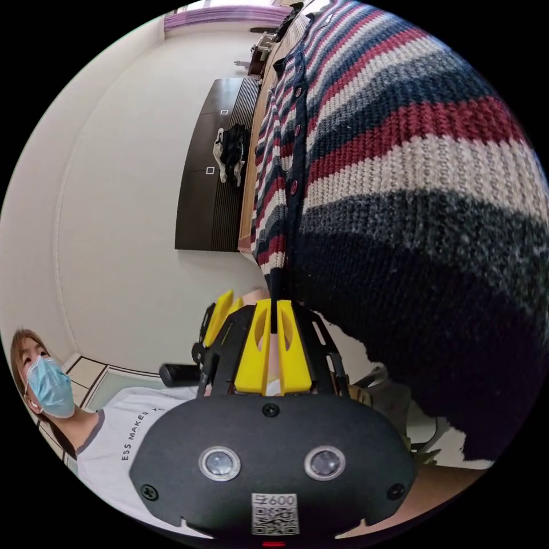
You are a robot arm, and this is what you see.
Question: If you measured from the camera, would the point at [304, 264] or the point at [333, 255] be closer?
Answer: point at [333, 255]

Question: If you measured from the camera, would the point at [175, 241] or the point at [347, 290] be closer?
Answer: point at [347, 290]

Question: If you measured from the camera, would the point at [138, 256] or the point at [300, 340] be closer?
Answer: point at [300, 340]

